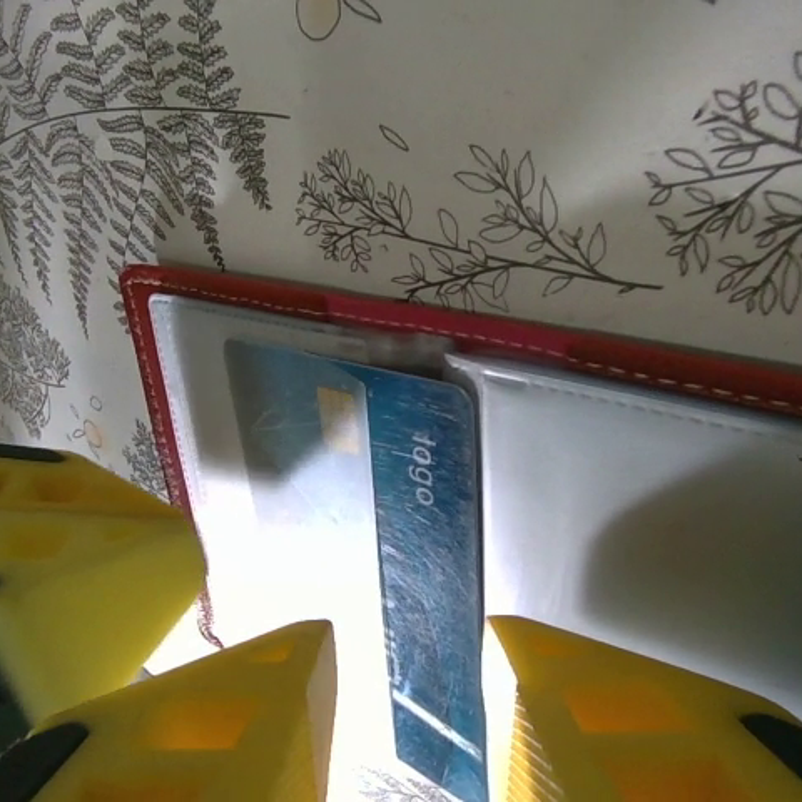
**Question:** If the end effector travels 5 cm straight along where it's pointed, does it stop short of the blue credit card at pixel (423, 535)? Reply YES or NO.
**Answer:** NO

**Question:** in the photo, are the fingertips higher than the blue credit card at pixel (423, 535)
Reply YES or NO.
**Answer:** NO

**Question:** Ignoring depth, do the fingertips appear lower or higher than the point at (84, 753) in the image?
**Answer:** higher

